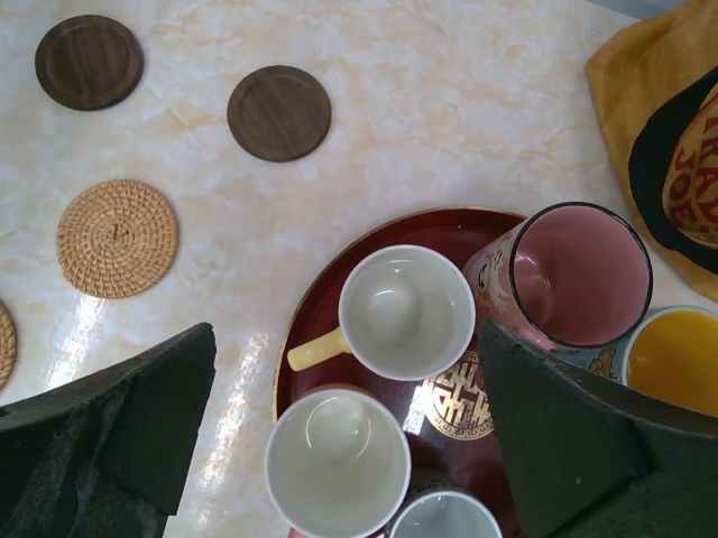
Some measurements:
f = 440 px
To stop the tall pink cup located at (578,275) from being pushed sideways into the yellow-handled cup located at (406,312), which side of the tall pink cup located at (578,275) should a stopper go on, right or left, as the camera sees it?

Left.

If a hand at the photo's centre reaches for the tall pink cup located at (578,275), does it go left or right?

Right.

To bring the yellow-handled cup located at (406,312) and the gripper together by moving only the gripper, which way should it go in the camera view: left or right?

Right.

